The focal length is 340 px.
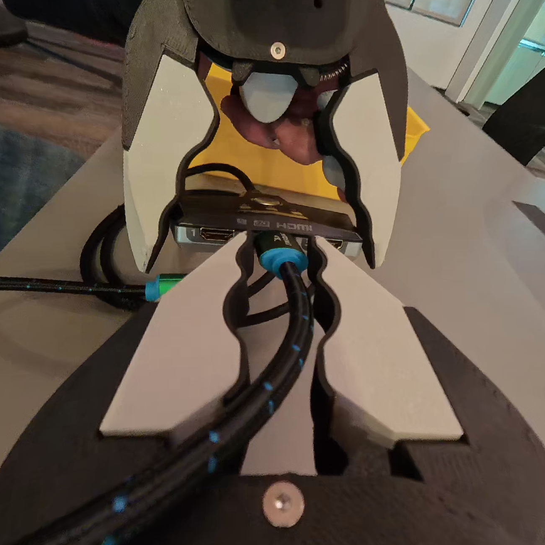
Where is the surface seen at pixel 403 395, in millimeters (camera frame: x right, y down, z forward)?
(27, 25, 69)

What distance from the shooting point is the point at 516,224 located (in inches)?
18.26

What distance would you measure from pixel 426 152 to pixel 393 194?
532 mm

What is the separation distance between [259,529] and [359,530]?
0.54 inches

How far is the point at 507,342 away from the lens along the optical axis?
28.3 centimetres

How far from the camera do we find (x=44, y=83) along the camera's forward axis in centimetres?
208.9

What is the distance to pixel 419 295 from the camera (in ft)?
0.99

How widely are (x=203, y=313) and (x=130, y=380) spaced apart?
0.081ft

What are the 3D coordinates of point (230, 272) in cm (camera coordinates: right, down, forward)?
(-1.3, 0.0, 10.7)

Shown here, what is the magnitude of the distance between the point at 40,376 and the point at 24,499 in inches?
6.14

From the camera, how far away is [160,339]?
83mm

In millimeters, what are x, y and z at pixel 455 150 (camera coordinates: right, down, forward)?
(364, -243, 660)

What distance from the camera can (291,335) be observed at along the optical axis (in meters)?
0.09

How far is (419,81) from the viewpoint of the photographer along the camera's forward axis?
3.880 feet

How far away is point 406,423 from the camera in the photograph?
0.210 feet

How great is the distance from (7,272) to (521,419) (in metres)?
0.28

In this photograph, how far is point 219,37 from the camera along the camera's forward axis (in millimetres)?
130

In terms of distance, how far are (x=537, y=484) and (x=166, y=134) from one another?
15.5 cm
